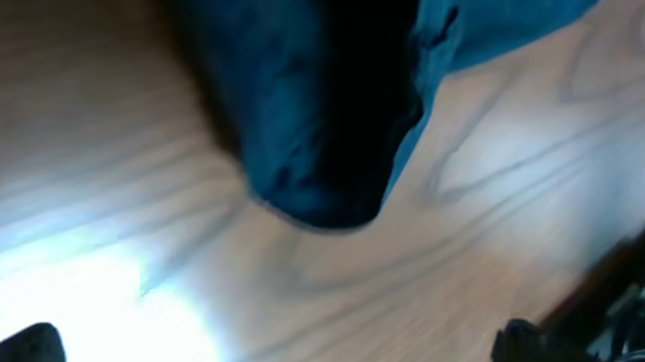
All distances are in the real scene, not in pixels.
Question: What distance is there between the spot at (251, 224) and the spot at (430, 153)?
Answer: Approximately 10.9 cm.

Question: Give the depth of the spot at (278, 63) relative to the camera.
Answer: Approximately 17.2 cm.

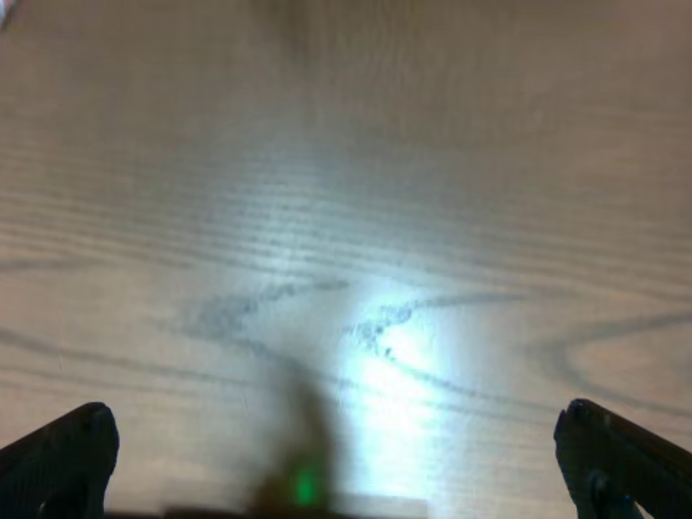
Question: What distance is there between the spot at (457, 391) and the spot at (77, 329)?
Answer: Approximately 24.2 cm.

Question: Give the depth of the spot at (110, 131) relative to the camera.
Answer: Approximately 24.3 cm.

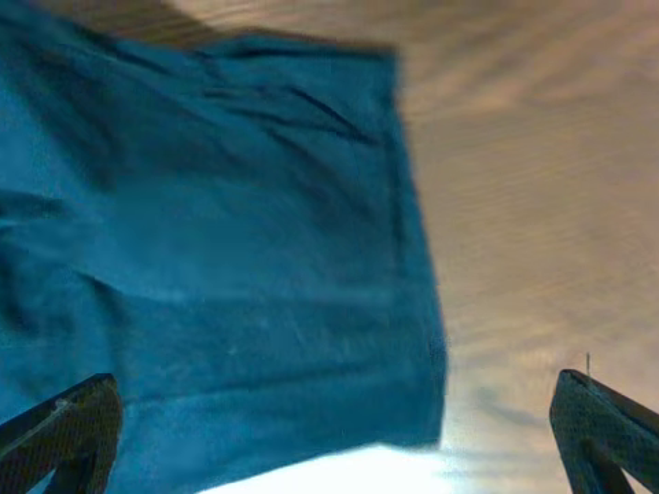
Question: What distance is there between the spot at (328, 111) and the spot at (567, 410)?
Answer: Approximately 23.2 cm.

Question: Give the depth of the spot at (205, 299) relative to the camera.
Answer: Approximately 30.0 cm.

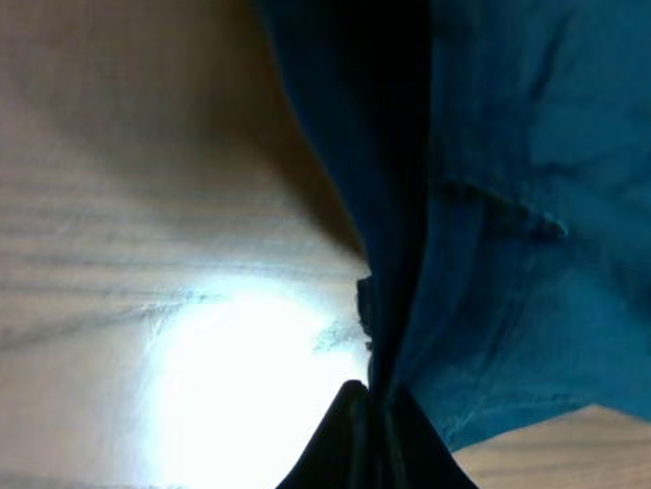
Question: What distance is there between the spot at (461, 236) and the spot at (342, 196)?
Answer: Approximately 5.0 cm.

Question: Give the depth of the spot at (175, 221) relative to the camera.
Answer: Approximately 15.8 cm.

